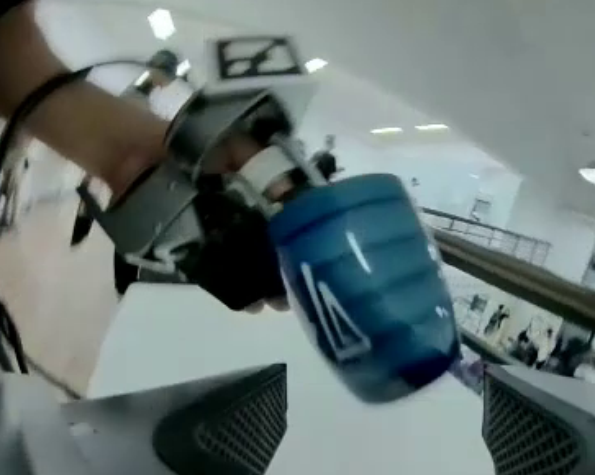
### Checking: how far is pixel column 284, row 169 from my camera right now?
0.13 m.

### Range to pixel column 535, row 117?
2.18 m.

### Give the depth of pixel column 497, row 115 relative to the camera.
2.36 m.

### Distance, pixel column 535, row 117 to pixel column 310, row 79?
4.09 m.

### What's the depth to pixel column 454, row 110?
2.46 m.

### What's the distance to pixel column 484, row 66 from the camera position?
1.93 m.

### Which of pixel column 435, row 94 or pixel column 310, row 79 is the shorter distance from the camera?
Pixel column 310, row 79.

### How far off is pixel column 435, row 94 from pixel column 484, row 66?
0.67 m.

